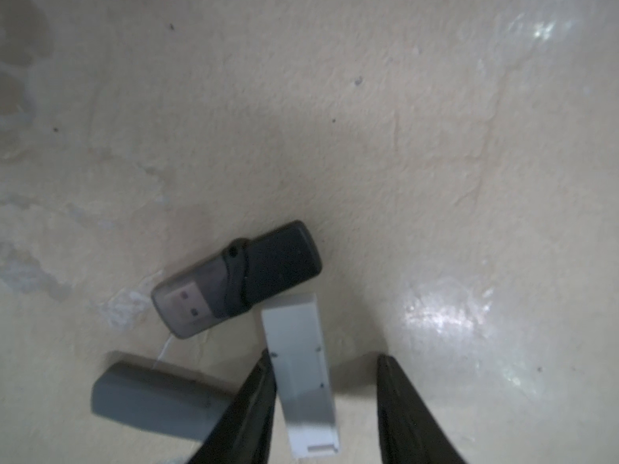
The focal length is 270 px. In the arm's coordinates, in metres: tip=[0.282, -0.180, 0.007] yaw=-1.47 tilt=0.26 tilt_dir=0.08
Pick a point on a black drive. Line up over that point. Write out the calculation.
Black drive: pixel (245, 276)
Where the gripper would land: (332, 371)
Error right in the image ≈ -0.024 m
Error up in the image ≈ 0.039 m
Image right, in the arm's axes = (cos(yaw), sin(yaw)) = (cos(-1.47), sin(-1.47)) = (0.101, -0.995)
Image up, in the arm's axes = (-sin(yaw), cos(yaw)) = (0.995, 0.101)
Move = error right × image right + error up × image up = -0.024 × (0.101, -0.995) + 0.039 × (0.995, 0.101) = (0.036, 0.028) m
Target = tip + move = (0.282, -0.180) + (0.036, 0.028) = (0.318, -0.152) m
Length of the move = √(0.036² + 0.028²) = 0.046 m
Lined up before moving (within 0.02 m)? 0.046 ≥ 0.02, so no
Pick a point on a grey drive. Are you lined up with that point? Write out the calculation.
Grey drive: pixel (153, 396)
Where the gripper would land: (332, 371)
Error right in the image ≈ -0.060 m
Error up in the image ≈ -0.003 m
Image right, in the arm's axes = (cos(yaw), sin(yaw)) = (cos(-1.47), sin(-1.47)) = (0.101, -0.995)
Image up, in the arm's axes = (-sin(yaw), cos(yaw)) = (0.995, 0.101)
Move = error right × image right + error up × image up = -0.060 × (0.101, -0.995) + (-0.003) × (0.995, 0.101) = (-0.009, 0.059) m
Target = tip + move = (0.282, -0.180) + (-0.009, 0.059) = (0.273, -0.121) m
Length of the move = √((-0.009)² + 0.059²) = 0.060 m
Lined up (within 0.02 m)? 0.060 ≥ 0.02, so no
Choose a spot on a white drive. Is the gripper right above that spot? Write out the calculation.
White drive: pixel (302, 371)
Where the gripper would land: (332, 371)
Error right in the image ≈ -0.009 m
Error up in the image ≈ 0.009 m
Image right, in the arm's axes = (cos(yaw), sin(yaw)) = (cos(-1.47), sin(-1.47)) = (0.101, -0.995)
Image up, in the arm's axes = (-sin(yaw), cos(yaw)) = (0.995, 0.101)
Move = error right × image right + error up × image up = -0.009 × (0.101, -0.995) + 0.009 × (0.995, 0.101) = (0.008, 0.010) m
Target = tip + move = (0.282, -0.180) + (0.008, 0.010) = (0.290, -0.170) m
Length of the move = √(0.008² + 0.010²) = 0.013 m
Lined up (within 0.02 m)? 0.013 < 0.02, so yes
